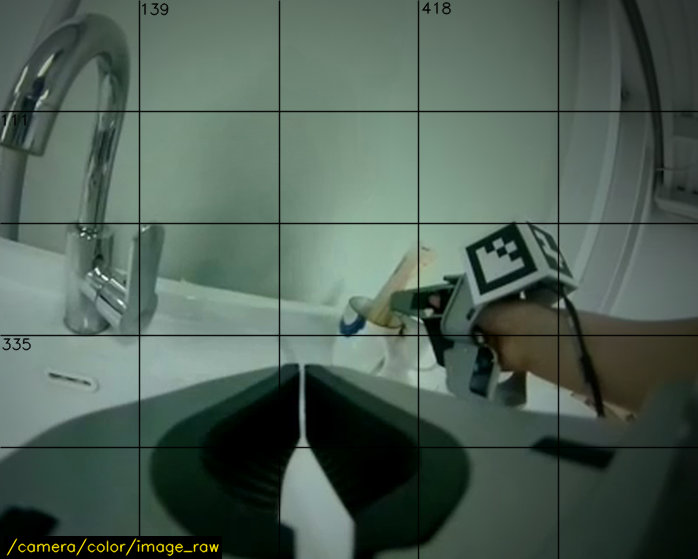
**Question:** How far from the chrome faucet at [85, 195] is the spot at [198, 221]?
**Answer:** 24.0 cm

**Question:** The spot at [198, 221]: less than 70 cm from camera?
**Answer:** Yep

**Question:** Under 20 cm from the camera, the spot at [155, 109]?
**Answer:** Nope

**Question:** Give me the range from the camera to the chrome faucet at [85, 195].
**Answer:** 13.5 cm

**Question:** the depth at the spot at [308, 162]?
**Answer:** 42.0 cm

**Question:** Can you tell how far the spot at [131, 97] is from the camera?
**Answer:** 23.9 cm

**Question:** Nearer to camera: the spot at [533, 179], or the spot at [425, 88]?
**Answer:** The spot at [425, 88]

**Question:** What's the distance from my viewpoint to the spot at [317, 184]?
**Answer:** 44.5 cm

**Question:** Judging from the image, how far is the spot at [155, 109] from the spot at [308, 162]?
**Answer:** 26.8 cm

